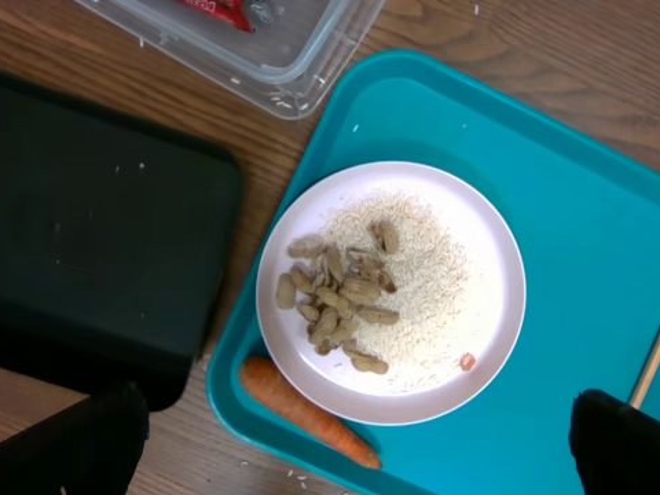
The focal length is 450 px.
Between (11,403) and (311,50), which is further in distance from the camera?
(11,403)

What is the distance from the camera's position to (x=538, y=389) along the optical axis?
32.7cm

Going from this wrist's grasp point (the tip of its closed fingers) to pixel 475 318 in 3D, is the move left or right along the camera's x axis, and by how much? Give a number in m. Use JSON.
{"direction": "right", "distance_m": 0.100}

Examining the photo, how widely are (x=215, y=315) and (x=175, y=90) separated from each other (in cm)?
16.4

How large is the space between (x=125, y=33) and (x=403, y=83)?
19.6 centimetres

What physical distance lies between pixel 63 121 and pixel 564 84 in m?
0.353

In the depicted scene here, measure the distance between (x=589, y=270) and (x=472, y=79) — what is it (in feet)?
0.530

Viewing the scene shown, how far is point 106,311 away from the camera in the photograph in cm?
33.9

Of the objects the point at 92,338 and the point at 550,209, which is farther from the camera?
the point at 92,338

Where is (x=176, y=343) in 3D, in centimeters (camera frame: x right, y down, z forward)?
(-11.3, 7.1, 33.9)

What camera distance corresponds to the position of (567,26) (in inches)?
11.77

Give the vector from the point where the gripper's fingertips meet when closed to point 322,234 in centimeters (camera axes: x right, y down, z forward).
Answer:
(-1.0, -4.3, 22.1)

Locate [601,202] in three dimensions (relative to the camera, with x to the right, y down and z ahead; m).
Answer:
(0.196, -0.032, 0.308)

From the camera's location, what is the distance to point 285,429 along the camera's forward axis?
0.344 meters

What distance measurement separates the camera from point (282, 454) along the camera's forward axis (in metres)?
0.332

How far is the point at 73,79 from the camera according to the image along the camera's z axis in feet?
1.067

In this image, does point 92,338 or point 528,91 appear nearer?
point 528,91

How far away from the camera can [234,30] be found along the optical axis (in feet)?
1.017

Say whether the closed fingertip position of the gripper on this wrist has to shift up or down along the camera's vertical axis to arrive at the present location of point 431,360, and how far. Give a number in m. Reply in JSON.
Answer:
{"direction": "down", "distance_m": 0.049}

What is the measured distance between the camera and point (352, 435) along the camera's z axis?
1.074 ft

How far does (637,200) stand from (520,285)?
0.108 metres

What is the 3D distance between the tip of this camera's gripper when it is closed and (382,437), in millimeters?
271

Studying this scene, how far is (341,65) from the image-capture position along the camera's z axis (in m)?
0.308

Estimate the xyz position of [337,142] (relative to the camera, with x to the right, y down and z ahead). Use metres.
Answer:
(0.006, -0.074, 0.316)

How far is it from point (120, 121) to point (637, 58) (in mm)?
367
